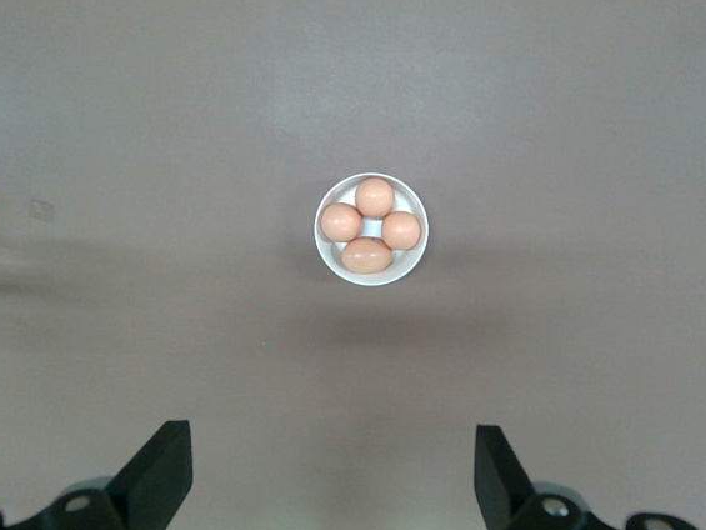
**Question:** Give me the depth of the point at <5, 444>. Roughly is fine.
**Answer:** Around 65 cm.

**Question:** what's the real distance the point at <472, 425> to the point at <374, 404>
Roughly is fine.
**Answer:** Around 13 cm.

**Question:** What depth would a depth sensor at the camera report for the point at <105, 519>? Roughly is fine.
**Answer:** Around 11 cm.

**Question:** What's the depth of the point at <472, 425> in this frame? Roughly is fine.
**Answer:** Around 60 cm.

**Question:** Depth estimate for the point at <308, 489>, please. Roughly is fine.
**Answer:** Around 63 cm.

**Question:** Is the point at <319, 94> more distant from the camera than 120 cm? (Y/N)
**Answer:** N.

